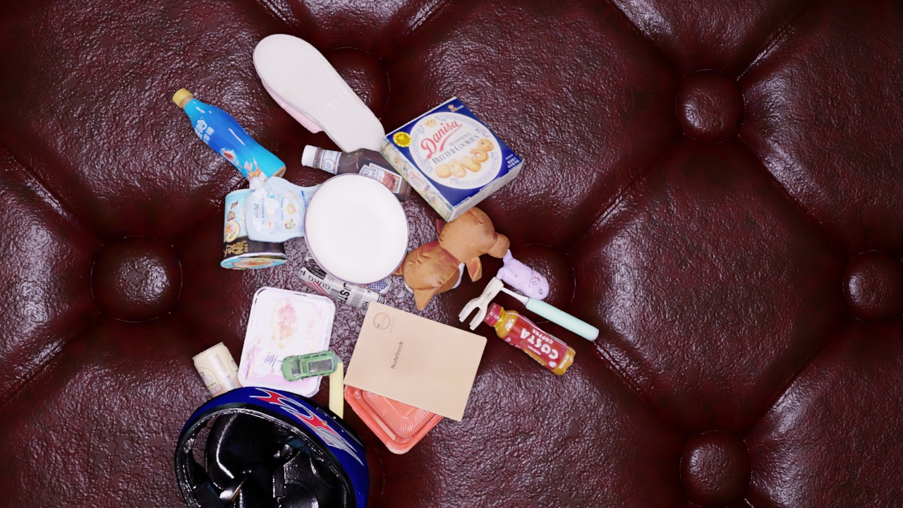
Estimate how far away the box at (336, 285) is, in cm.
113.6
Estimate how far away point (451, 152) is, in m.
1.100
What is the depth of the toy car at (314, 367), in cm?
106.9
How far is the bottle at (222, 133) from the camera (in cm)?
111.4
